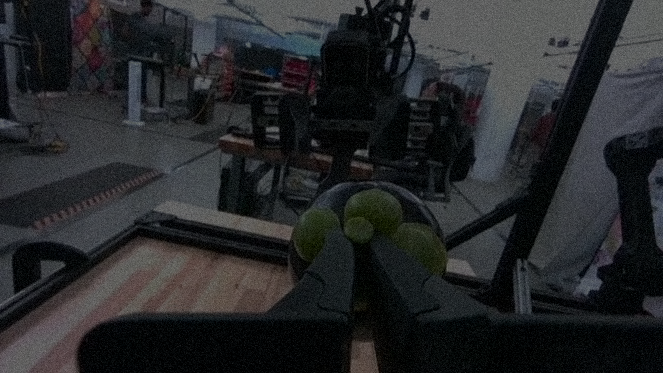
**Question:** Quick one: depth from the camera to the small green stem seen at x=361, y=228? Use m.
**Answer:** 0.10 m.

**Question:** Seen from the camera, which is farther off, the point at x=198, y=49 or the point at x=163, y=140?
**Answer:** The point at x=198, y=49.

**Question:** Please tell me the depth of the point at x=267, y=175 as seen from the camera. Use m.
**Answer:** 2.61 m.

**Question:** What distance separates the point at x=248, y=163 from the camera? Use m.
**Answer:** 1.82 m.

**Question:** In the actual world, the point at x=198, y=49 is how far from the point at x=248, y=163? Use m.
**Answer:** 4.19 m.

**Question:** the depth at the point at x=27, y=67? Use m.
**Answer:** 3.36 m.

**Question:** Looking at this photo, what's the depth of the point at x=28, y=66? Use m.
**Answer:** 3.36 m.

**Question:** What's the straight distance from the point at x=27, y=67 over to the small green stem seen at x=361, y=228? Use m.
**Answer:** 4.67 m.

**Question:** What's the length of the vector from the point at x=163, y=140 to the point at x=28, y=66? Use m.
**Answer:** 1.41 m.

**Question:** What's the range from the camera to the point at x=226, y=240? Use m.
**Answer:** 0.67 m.

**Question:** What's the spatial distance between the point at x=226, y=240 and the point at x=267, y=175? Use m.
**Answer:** 1.97 m.

